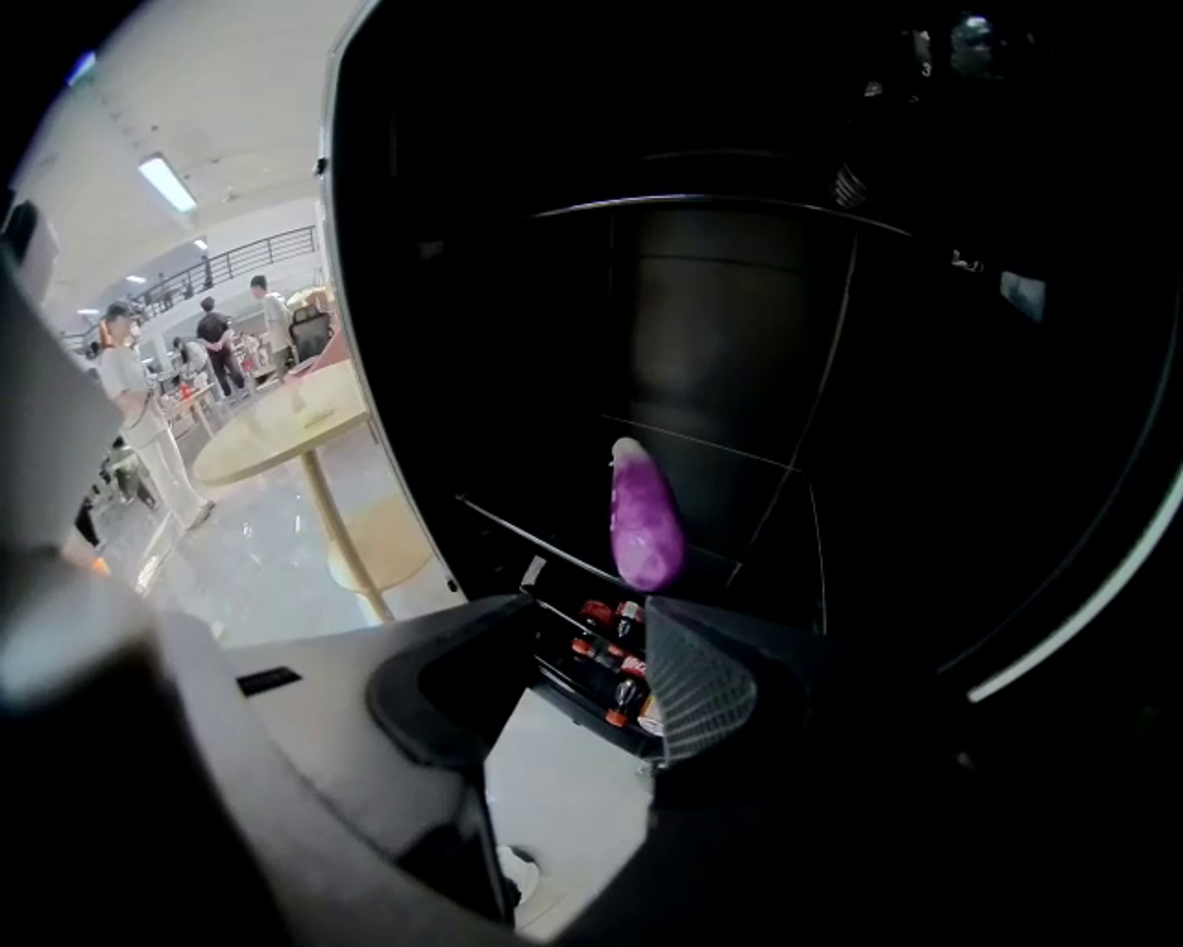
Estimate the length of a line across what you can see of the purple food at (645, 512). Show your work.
Real size ≈ 4.1 cm
Edge pixels: (610, 522), (676, 505)
Size in pixels = √((676 − 610)² + (522 − 505)²) = 68 px
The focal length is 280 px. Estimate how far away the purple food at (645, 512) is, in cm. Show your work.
Depth = focal length × real size ÷ size in pixels = 280 × 4.1 ÷ 68 = 16.9 cm
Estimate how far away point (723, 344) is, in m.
0.307
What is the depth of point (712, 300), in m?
0.290
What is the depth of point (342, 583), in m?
0.530
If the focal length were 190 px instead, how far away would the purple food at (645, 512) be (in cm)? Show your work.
Depth = focal length × real size ÷ size in pixels = 190 × 4.1 ÷ 68 = 11.5 cm
